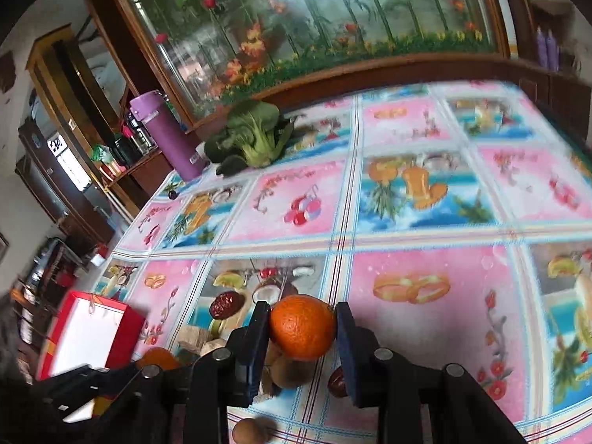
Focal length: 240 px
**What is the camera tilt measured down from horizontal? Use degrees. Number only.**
38

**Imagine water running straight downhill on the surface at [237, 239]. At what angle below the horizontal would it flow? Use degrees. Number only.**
0

